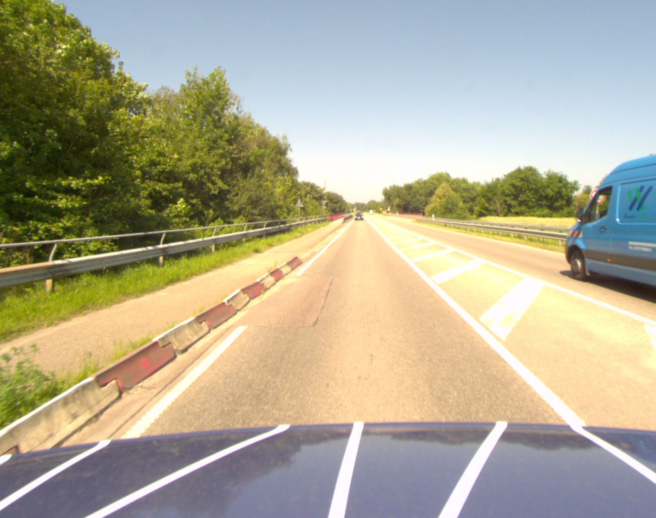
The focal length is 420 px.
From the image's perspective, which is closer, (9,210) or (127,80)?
(9,210)

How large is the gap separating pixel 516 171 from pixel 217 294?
69.5 m

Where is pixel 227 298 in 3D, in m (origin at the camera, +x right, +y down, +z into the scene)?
(-1.96, 0.74, 8.67)

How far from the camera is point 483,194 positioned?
71777mm

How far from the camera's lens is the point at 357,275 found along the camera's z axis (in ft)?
38.2

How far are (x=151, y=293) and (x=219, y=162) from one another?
54.0 ft

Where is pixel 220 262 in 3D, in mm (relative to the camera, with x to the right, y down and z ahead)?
(-3315, 61, 13577)

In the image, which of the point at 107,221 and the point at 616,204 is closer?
the point at 616,204

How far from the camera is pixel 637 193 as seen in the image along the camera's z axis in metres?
6.89

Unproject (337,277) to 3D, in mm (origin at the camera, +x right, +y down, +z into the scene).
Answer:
(277, 447, 11346)

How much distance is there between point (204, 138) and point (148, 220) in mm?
12317

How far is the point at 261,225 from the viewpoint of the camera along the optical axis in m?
23.6

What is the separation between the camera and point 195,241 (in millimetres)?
15880

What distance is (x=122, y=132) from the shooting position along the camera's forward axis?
11.7m

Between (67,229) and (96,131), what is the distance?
4.02 metres

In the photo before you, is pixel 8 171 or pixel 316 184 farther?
pixel 316 184

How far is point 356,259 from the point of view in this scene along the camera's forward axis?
15.4 metres

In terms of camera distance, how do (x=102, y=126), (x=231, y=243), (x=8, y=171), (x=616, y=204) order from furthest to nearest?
1. (x=231, y=243)
2. (x=102, y=126)
3. (x=8, y=171)
4. (x=616, y=204)

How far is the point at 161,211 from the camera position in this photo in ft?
58.8

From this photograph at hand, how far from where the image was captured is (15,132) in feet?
30.3

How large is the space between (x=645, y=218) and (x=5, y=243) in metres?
11.5

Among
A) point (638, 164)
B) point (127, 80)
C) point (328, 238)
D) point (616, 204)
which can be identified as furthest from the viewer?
point (328, 238)

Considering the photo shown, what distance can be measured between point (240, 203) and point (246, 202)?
66cm
